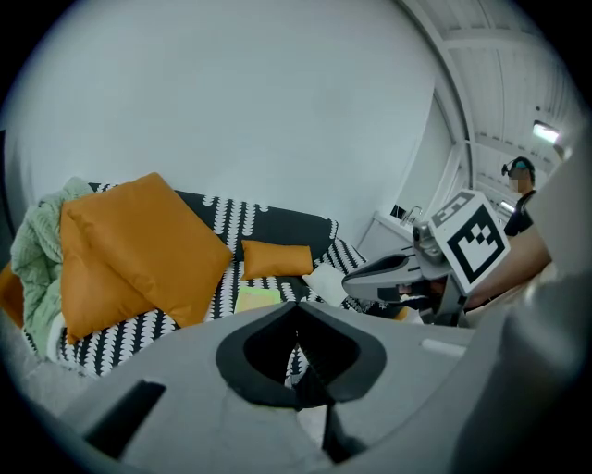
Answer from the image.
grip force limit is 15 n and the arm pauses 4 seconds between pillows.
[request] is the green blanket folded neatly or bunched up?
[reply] it's bunched up at the end of the sofa.
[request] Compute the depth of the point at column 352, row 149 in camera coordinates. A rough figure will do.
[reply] approximately 738 millimetres
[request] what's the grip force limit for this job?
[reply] the grip force limit is 15 n.
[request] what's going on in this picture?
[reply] a gripper camera looks toward a sofa with a black and white patterned cover, orange pillows and a green blanket, with another gripper carrying a square marker on the right.
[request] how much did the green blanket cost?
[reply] can't tell from the photo
